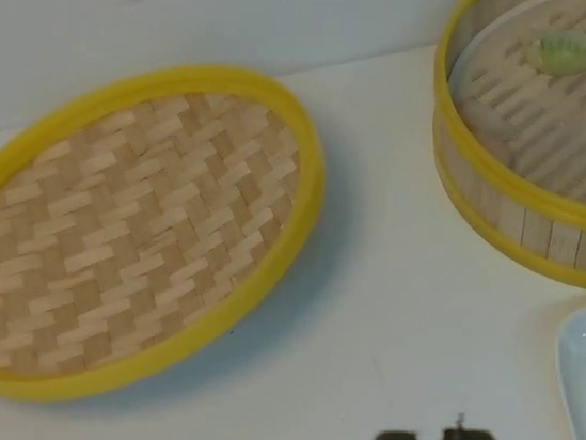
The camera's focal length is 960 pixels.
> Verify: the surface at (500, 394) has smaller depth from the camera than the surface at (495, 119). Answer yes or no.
yes
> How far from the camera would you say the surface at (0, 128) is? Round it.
29 inches
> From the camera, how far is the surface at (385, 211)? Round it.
25 inches
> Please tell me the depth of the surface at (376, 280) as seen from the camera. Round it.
24 inches
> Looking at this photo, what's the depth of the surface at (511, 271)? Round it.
24 inches
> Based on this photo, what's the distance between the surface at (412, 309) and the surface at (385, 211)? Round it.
3 inches
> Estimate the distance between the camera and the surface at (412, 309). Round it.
23 inches
